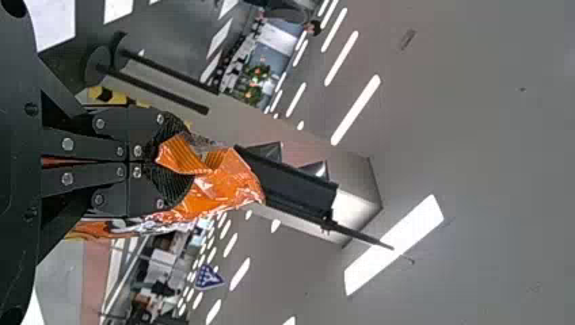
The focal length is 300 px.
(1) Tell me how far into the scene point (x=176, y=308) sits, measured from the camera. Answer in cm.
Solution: 1055.6 cm.
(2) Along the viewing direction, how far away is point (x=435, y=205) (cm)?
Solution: 218.6 cm.
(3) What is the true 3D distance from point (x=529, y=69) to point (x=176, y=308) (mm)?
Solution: 11884 mm.
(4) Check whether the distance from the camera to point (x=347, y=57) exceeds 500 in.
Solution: No.
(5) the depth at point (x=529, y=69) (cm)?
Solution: 187.8 cm.
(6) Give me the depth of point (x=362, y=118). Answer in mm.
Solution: 4002 mm.
